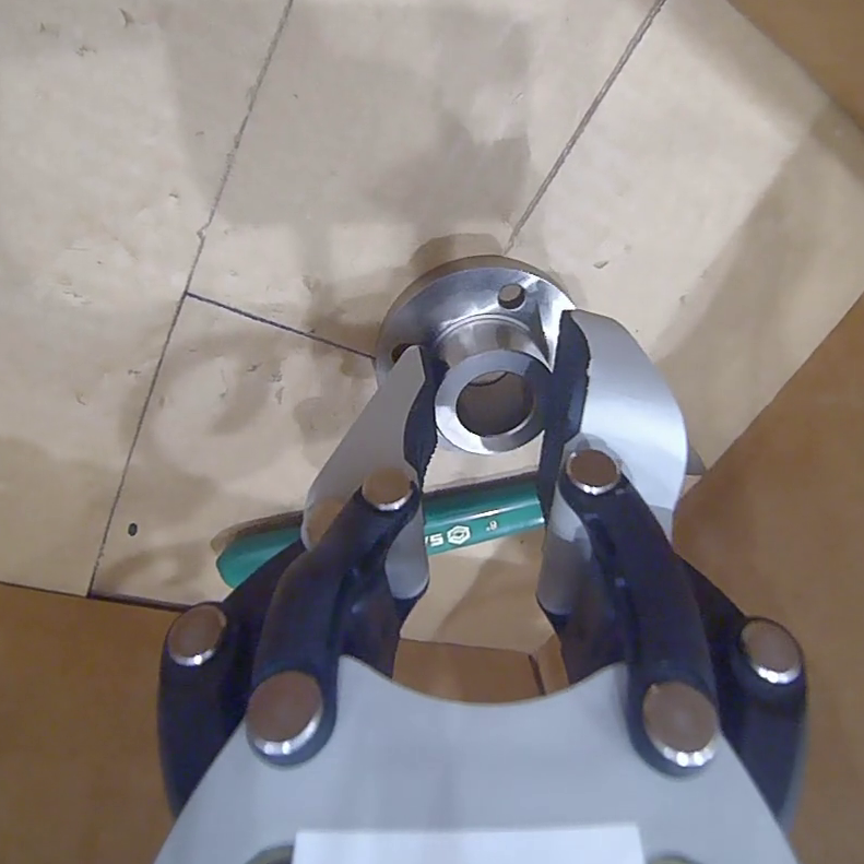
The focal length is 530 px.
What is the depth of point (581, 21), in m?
0.11
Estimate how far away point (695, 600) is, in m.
0.07
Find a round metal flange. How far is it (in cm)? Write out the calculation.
Position in the image: (487, 316)
Endpoints: (444, 442), (491, 256)
Apparent size = √((491 − 444)² + (442 − 256)²) = 192 px
True size ≈ 4.7 cm
Distance from the camera = focal length × true size ÷ apparent size = 530 × 4.7 ÷ 192 = 13.0 cm
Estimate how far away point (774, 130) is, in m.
0.13
